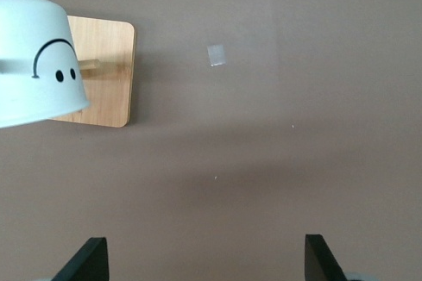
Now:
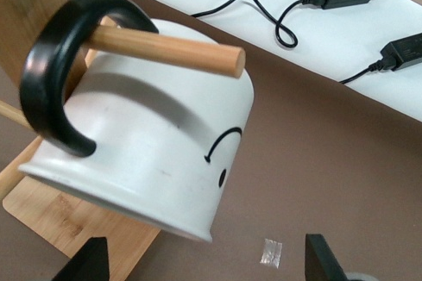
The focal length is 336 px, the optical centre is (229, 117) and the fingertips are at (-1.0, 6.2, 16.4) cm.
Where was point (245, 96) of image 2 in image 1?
[36, 21]
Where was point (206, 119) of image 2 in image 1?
[16, 57]
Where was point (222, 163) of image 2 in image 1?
[52, 69]
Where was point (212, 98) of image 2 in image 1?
[11, 42]
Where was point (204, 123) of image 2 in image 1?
[16, 60]
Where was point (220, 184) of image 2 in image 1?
[60, 79]
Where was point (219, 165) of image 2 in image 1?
[50, 72]
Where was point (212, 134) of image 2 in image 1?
[28, 62]
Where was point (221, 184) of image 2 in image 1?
[62, 79]
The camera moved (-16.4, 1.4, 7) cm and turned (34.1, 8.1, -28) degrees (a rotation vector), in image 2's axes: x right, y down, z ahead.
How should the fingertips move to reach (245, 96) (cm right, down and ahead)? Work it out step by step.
Match in image 1: (36, 21)
Lens distortion: small
With the camera's turn undone = (36, 21) rotated by (-34.1, -8.1, 28) degrees = (7, 125)
Parallax in x = 7 − 245 = -238 px
Pixels from centre = 7 − 229 = -222 px
Depth = (focal length × move right − pixels from centre × move ahead) / parallax = (336 × (-16.4) − (-222) × 7) / (-238) = (-5510.4 − (-1554)) / (-238) = -3956.4 / (-238) = 16.6 cm
Right of the camera = (x − centre x) × depth / focal length = (245 − 229) × 16.6 / 336 = 0.8 cm
Down from the camera = (y − centre y) × depth / focal length = (96 − 117) × 16.6 / 336 = -1.0 cm
Offset = (right, down, depth) − fingertips = (0.8, -1.0, 16.6) − (-1.0, 6.2, 16.4) = (1.8, -7.2, 0.2) cm
Is that point where the fingertips would close? no
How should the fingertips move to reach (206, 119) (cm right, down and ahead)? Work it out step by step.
Match in image 1: (16, 57)
Lens distortion: small
With the camera's turn undone = (16, 57) rotated by (-34.1, -8.1, 28) degrees = (-42, 143)
Parallax in x = -42 − 206 = -248 px
Pixels from centre = -42 − 229 = -271 px
Depth = (focal length × move right − pixels from centre × move ahead) / parallax = (336 × (-16.4) − (-271) × 7) / (-248) = (-5510.4 − (-1897)) / (-248) = -3613.4 / (-248) = 14.6 cm
Right of the camera = (x − centre x) × depth / focal length = (206 − 229) × 14.6 / 336 = -1.0 cm
Down from the camera = (y − centre y) × depth / focal length = (119 − 117) × 14.6 / 336 = 0.1 cm
Offset = (right, down, depth) − fingertips = (-1.0, 0.1, 14.6) − (-1.0, 6.2, 16.4) = (0.0, -6.1, -1.8) cm
Is that point where the fingertips would close? no
